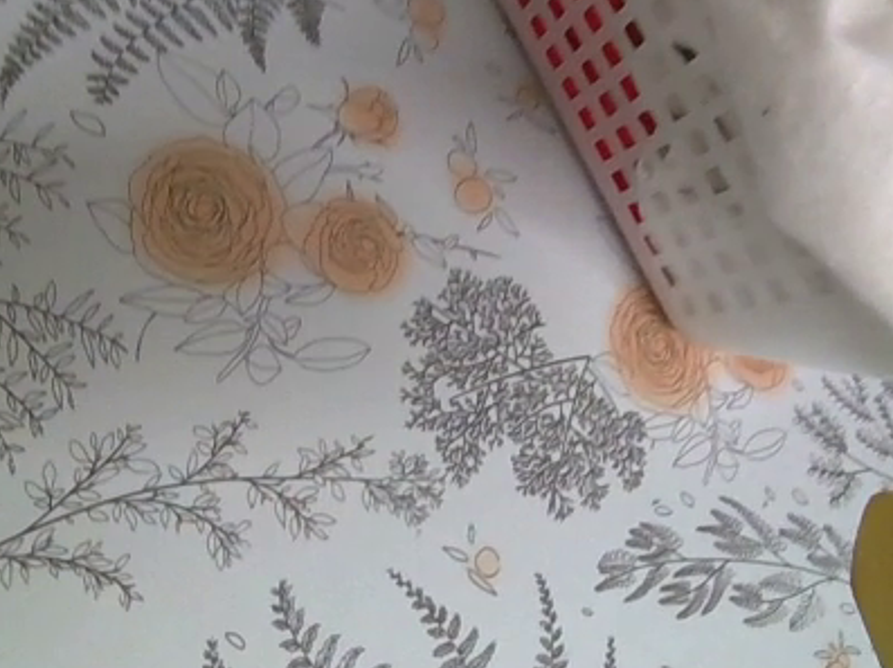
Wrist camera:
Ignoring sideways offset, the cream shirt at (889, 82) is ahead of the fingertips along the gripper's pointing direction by 7.4 cm.
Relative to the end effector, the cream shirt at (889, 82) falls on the right.
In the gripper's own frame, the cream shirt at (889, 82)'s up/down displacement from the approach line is 2.8 cm up.
